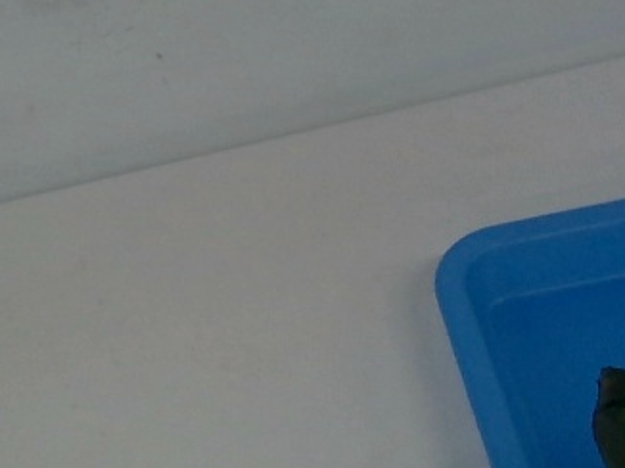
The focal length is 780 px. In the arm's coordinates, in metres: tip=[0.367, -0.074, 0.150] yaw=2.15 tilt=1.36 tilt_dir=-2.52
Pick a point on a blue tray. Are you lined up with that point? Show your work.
Blue tray: pixel (507, 330)
Where the gripper would land, going straight down: below the image
Error right in the image ≈ 0.080 m
Error up in the image ≈ 0.176 m
Image right, in the arm's axes = (cos(yaw), sin(yaw)) = (cos(2.15), sin(2.15)) = (-0.547, 0.837)
Image up, in the arm's axes = (-sin(yaw), cos(yaw)) = (-0.837, -0.547)
Move = error right × image right + error up × image up = 0.080 × (-0.547, 0.837) + 0.176 × (-0.837, -0.547) = (-0.191, -0.029) m
Target = tip + move = (0.367, -0.074) + (-0.191, -0.029) = (0.176, -0.103) m
Length of the move = √((-0.191)² + (-0.029)²) = 0.193 m
Lined up (within 0.02 m)? 0.193 ≥ 0.02, so no
